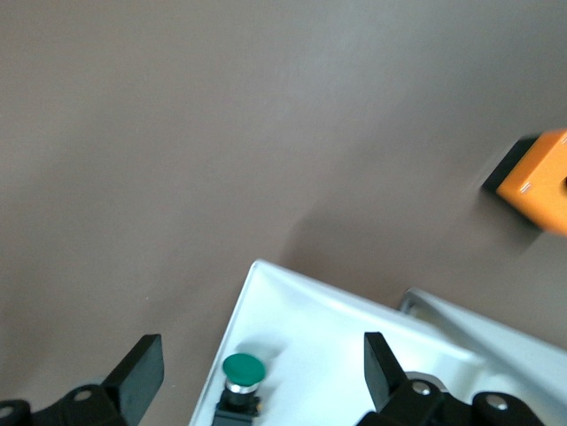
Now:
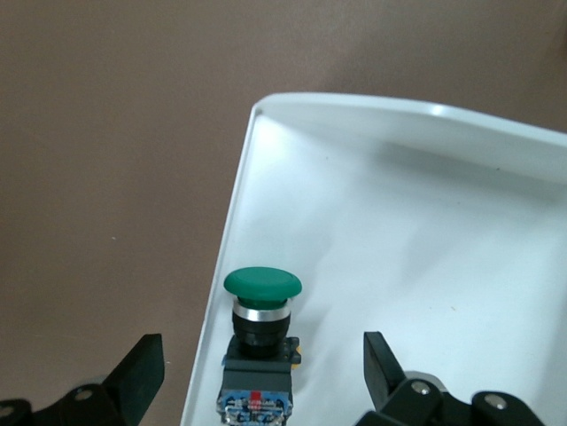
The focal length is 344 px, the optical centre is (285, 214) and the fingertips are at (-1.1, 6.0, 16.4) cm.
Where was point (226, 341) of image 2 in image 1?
[218, 394]
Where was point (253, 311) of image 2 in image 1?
[237, 386]
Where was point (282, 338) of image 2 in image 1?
[251, 401]
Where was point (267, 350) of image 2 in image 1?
[241, 407]
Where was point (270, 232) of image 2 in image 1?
[253, 336]
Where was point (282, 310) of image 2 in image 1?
[253, 386]
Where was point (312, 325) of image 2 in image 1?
[270, 390]
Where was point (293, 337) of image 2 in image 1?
[258, 397]
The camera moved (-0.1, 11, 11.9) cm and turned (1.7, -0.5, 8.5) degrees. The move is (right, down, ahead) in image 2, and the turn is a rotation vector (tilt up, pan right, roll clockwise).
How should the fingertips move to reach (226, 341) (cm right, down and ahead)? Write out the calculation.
Match in image 1: (218, 394)
Lens distortion: small
Without the rotation = (218, 394) rotated by (-1.7, 0.5, -8.5) degrees = (249, 415)
Shift in y = 415 - 341 = 74 px
Pixels from centre = 415 - 214 = 201 px
Depth = (focal length * move down - pixels from centre * move ahead) / shift = (344 * 11 - 201 * 11.9) / 74 = (3784 - 2391.9) / 74 = 1392.1 / 74 = 18.8 cm
Right of the camera = (x - centre x) * depth / focal length = (226 - 285) * 18.8 / 344 = -3.2 cm
Down from the camera = (y - centre y) * depth / focal length = (341 - 214) * 18.8 / 344 = 6.9 cm
Offset = (right, down, depth) - fingertips = (-3.2, 6.9, 18.8) - (-1.1, 6.0, 16.4) = (-2.1, 0.9, 2.4) cm
If I closed now, would that point be between the fingertips? no
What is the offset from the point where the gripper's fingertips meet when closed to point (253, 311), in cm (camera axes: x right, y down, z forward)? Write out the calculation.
Match in image 1: (237, 386)
Lens distortion: small
Without the rotation = (237, 386) rotated by (-1.7, 0.5, -8.5) degrees = (266, 404)
Shift in y = 404 - 311 = 93 px
Pixels from centre = 404 - 214 = 190 px
Depth = (focal length * move down - pixels from centre * move ahead) / shift = (344 * 11 - 190 * 11.9) / 93 = (3784 - 2261) / 93 = 1523 / 93 = 16.4 cm
Right of the camera = (x - centre x) * depth / focal length = (253 - 285) * 16.4 / 344 = -1.5 cm
Down from the camera = (y - centre y) * depth / focal length = (311 - 214) * 16.4 / 344 = 4.6 cm
Offset = (right, down, depth) - fingertips = (-1.5, 4.6, 16.4) - (-1.1, 6.0, 16.4) = (-0.4, -1.4, 0.0) cm
If I closed now, would that point be between the fingertips? maybe
